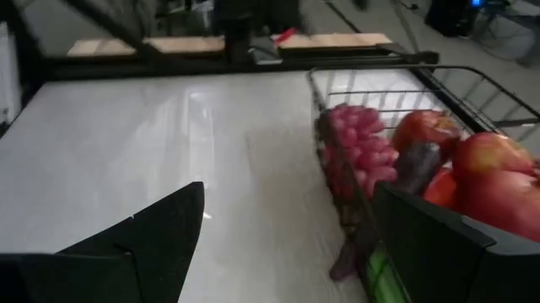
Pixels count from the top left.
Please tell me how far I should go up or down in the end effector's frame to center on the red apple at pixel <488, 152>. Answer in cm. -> Down by 3.6 centimetres.
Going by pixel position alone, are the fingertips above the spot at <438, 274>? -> Yes.
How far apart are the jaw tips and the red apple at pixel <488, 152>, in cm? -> About 25.0 centimetres.
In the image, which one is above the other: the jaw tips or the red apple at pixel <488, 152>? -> The red apple at pixel <488, 152>.
